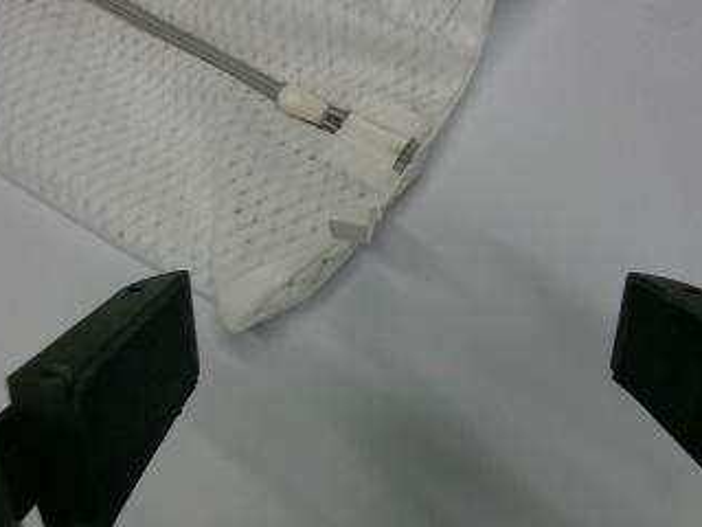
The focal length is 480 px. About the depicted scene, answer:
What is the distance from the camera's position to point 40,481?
2.43 inches

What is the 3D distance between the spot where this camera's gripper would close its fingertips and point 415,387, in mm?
46

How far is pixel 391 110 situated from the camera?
17.2cm

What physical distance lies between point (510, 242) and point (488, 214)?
0.013 m

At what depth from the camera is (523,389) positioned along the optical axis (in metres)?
0.143

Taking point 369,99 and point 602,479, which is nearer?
point 602,479

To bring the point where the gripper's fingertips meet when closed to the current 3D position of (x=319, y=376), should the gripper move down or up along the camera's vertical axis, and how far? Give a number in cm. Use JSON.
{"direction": "down", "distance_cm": 2.8}

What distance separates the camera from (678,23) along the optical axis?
189mm

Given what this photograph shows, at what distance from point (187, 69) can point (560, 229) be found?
0.154m

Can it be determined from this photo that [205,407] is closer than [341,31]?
Yes

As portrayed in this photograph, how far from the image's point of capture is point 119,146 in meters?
0.180

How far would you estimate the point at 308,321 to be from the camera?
0.504 feet

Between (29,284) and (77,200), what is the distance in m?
0.033

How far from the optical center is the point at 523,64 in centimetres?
18.5

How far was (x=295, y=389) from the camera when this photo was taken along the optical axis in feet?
0.480

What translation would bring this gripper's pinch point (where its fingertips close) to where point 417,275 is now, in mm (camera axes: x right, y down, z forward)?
(10, -2, 45)

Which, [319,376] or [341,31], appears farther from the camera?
[341,31]

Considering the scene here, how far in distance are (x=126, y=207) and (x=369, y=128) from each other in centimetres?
9.1

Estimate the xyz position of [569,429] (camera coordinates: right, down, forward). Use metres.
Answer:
(0.064, 0.049, 0.138)

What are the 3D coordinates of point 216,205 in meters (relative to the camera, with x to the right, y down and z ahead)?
(-0.047, -0.020, 0.168)

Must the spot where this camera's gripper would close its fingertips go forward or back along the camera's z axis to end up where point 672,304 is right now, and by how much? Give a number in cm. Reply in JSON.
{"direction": "back", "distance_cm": 3.5}

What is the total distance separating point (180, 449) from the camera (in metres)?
0.141

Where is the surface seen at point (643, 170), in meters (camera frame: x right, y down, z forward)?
(0.105, -0.033, 0.167)

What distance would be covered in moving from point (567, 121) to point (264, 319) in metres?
0.131

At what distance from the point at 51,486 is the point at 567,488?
0.127 m
